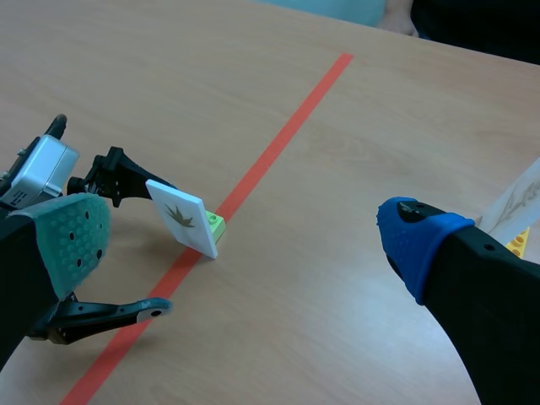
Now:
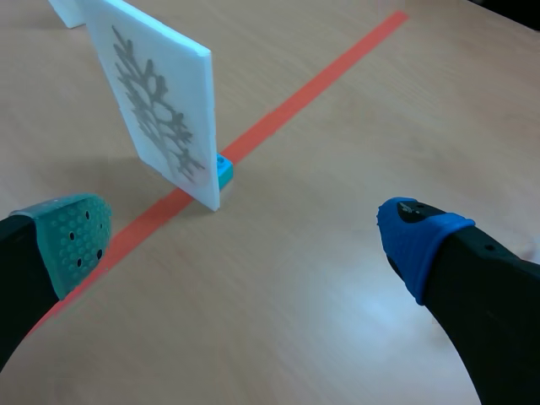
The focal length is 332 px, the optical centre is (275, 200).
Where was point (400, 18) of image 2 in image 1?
[346, 58]
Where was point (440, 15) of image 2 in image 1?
[376, 49]
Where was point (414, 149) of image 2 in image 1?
[377, 160]
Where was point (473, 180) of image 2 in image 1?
[427, 174]
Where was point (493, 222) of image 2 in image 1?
[448, 203]
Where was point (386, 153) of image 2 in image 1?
[356, 168]
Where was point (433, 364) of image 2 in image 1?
[423, 317]
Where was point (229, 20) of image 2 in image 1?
[211, 89]
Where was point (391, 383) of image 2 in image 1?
[394, 337]
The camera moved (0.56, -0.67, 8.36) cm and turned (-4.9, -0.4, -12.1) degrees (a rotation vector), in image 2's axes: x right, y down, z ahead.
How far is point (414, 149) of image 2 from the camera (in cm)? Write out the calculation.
Match in image 1: (377, 160)
Lens distortion: small
Without the rotation = (377, 160) rotated by (4.9, 0.4, 12.1) degrees = (390, 154)
Parallax in x = 390 - 414 = -24 px
Pixels from centre = 390 - 275 = 115 px
Depth = (focal length * move right - pixels from centre * move ahead) / parallax = (332 * 0.56 - 115 * 8.36) / (-24) = (185.92 - 961.4) / (-24) = -775.48 / (-24) = 32.3 cm
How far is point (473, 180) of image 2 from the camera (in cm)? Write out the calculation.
Match in image 1: (427, 174)
Lens distortion: small
Without the rotation = (427, 174) rotated by (4.9, 0.4, 12.1) degrees = (436, 178)
Parallax in x = 436 - 473 = -37 px
Pixels from centre = 436 - 275 = 161 px
Depth = (focal length * move right - pixels from centre * move ahead) / parallax = (332 * 0.56 - 161 * 8.36) / (-37) = (185.92 - 1345.96) / (-37) = -1160.04 / (-37) = 31.4 cm
